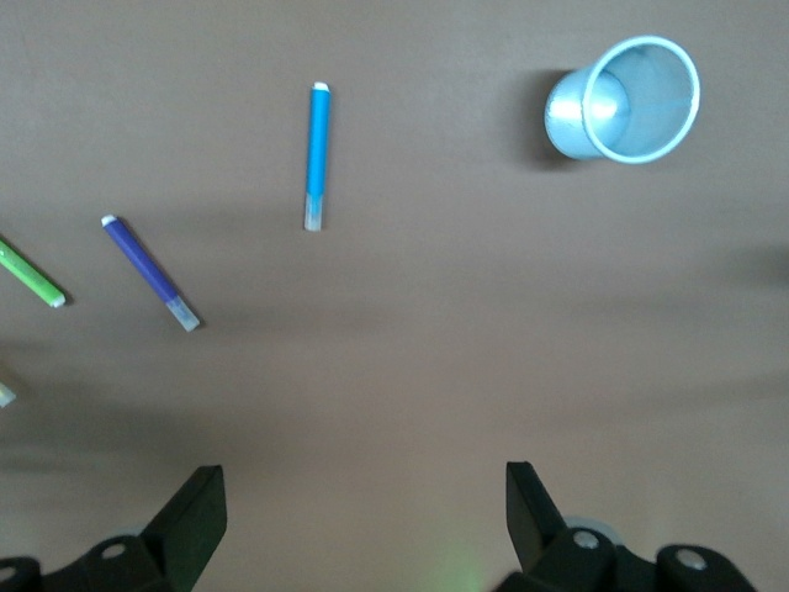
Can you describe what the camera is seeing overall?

A few markers and a light blue cup lie spread out on a plain brownish-grey surface. Two black gripper fingers reach in from the bottom edge, and neither is holding anything.

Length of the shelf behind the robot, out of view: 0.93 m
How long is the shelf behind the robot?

0.93 m

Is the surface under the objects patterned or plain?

Plain, with soft shadows

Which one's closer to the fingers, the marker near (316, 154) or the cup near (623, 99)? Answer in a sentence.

The closer one is the marker.

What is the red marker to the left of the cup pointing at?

There's no red marker; those in view are blue, purple and green.

